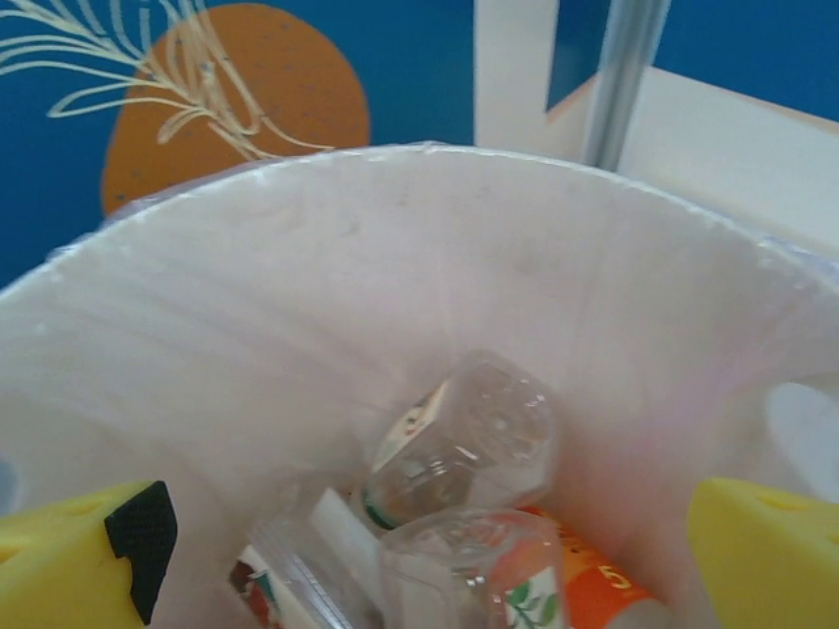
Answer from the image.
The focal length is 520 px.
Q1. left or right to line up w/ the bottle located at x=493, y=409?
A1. Right

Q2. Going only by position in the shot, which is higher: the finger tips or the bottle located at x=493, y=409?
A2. The bottle located at x=493, y=409

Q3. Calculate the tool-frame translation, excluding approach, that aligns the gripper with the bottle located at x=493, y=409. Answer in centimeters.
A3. Right: 2.9 cm; down: 6.1 cm

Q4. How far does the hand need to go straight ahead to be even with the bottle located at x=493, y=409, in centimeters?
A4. 11.3 cm

